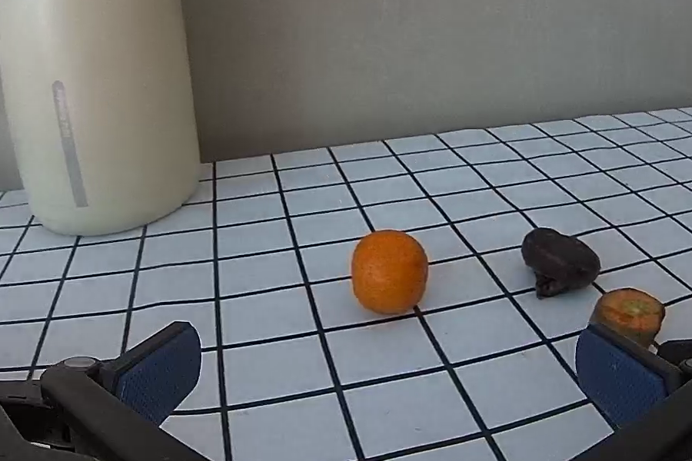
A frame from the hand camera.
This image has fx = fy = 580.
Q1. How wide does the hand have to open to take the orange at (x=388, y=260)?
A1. 3.4 centimetres

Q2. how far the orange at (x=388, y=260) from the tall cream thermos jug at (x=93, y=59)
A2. 21.0 centimetres

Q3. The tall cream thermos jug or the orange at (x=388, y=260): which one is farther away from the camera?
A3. the tall cream thermos jug

